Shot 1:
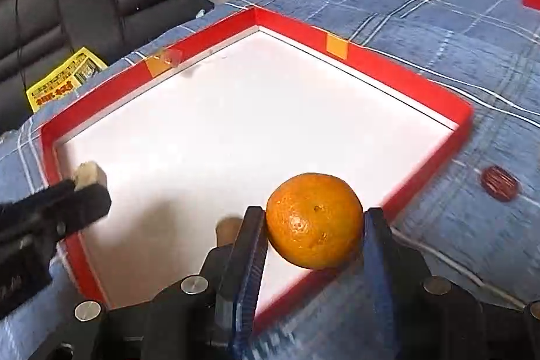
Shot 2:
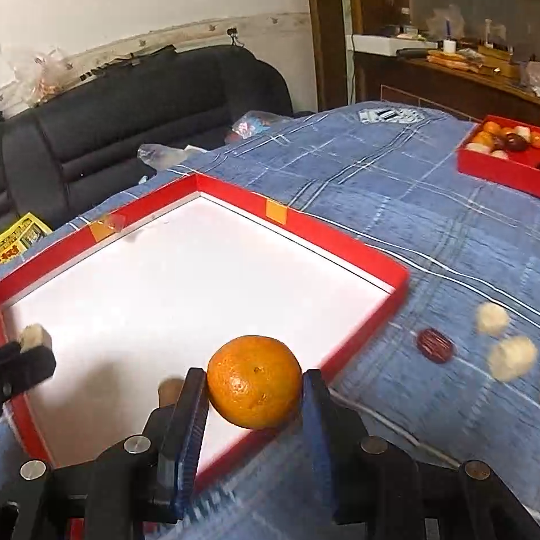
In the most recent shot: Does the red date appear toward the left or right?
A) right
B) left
A

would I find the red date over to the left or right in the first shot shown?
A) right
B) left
A

